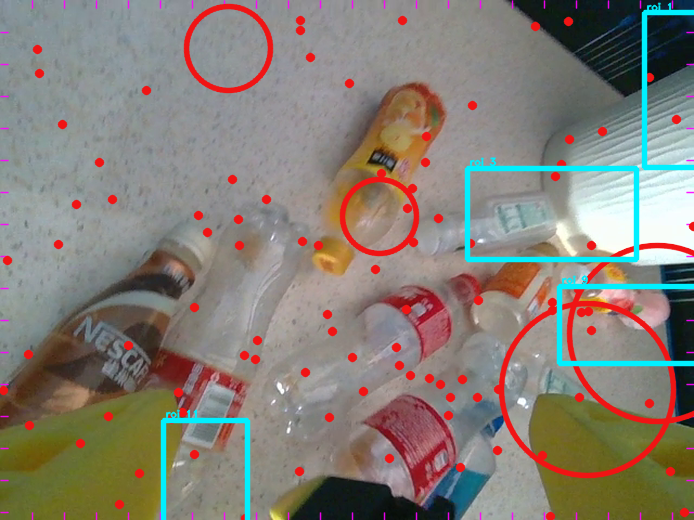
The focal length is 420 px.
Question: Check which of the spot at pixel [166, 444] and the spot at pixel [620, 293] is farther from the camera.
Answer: spot at pixel [620, 293]

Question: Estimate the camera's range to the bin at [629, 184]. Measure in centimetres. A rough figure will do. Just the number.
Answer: 49

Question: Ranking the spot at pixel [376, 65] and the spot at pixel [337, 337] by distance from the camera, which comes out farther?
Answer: spot at pixel [376, 65]

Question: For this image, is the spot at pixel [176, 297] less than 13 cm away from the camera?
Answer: No.

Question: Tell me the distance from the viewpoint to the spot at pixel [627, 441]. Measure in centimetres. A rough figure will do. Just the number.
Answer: 7

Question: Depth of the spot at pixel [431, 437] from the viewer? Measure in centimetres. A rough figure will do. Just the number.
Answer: 29

